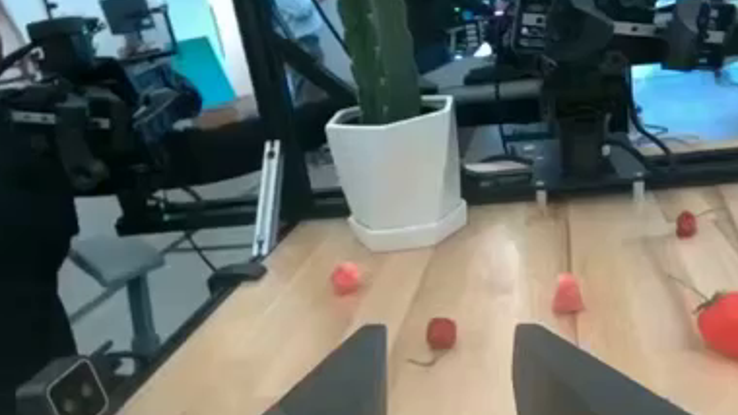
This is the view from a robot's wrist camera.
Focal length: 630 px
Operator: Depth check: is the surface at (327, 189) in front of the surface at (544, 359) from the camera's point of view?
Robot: no
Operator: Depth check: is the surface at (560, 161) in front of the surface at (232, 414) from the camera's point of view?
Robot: no
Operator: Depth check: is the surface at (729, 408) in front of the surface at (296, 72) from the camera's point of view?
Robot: yes
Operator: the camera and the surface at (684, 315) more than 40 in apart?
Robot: no
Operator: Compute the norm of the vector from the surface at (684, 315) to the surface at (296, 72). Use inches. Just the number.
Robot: 20
